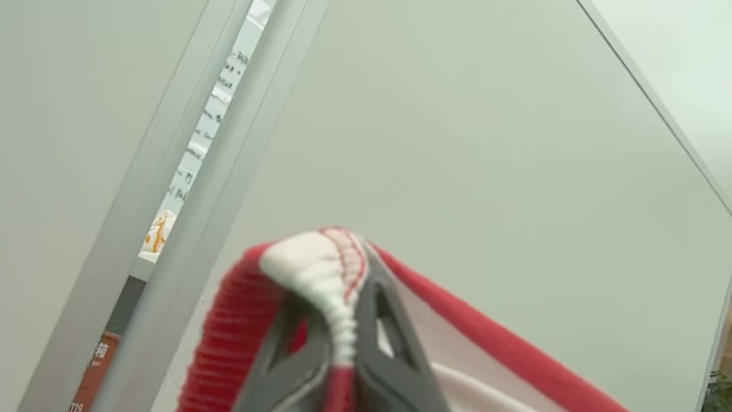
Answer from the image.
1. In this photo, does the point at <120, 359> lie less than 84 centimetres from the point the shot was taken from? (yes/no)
yes
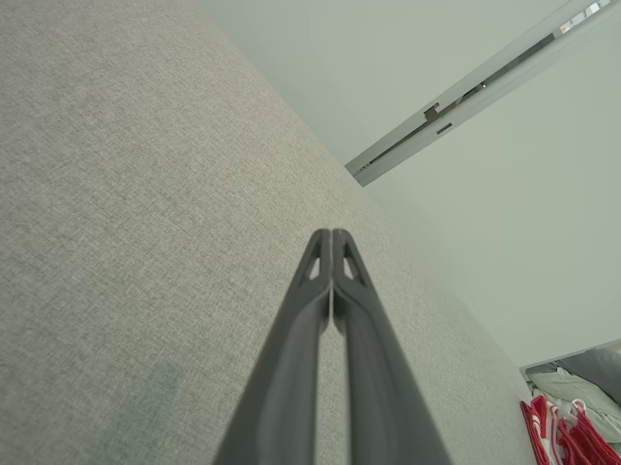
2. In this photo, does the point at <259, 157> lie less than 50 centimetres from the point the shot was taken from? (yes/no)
yes
